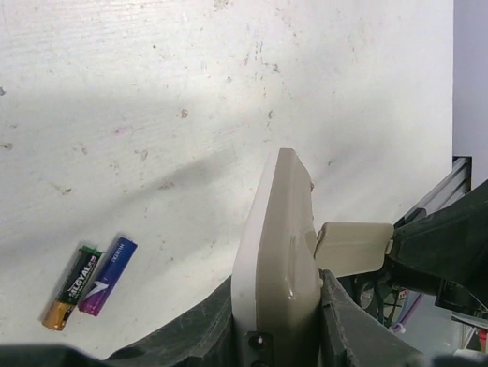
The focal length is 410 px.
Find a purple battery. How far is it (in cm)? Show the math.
Pixel: (125, 248)
Edges: (86, 313), (129, 240)
Span in the image = √((129 - 86)² + (313 - 240)²) = 85 px
Real span ≈ 4.2 cm
Distance from the camera = focal length · real span / span in the image = 410 · 4.2 / 85 = 20.3 cm
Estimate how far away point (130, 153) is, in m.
0.220
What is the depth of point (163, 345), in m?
0.077
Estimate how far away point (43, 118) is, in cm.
18.4
